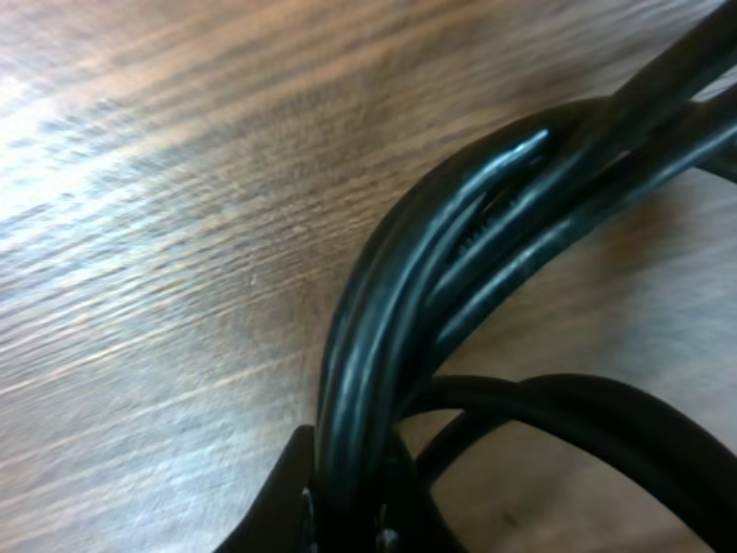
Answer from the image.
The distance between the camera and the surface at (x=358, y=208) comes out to 9.2cm.
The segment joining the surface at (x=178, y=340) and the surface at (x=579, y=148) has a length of 8.0cm.
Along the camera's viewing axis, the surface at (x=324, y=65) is 8.5cm out.
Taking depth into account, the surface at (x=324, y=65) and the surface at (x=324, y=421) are 6.0cm apart.
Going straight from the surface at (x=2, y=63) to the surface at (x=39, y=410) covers 6.7cm.
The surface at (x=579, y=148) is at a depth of 7.9cm.
